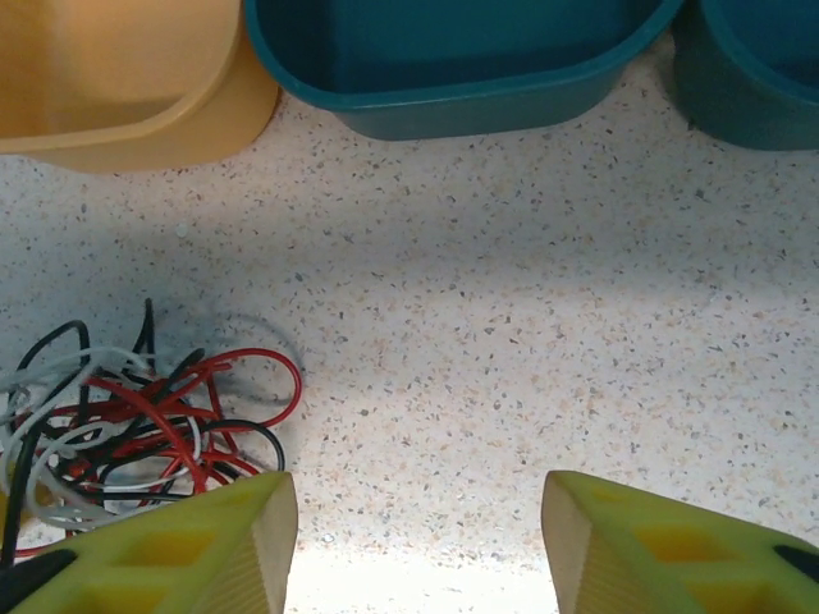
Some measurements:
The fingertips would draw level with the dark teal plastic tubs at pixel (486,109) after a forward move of 0.140 meters.
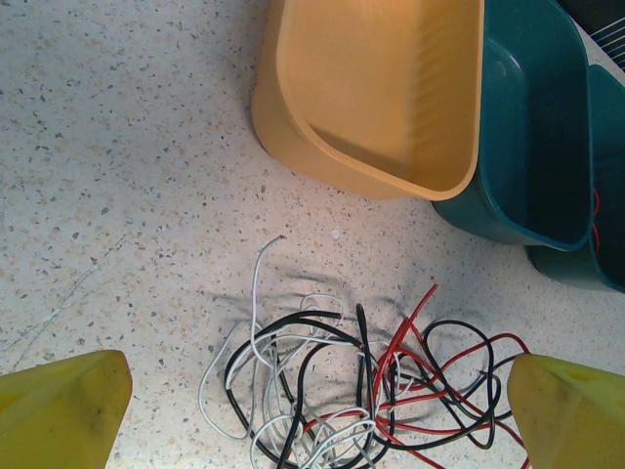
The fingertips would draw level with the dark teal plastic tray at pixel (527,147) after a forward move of 0.346 meters.
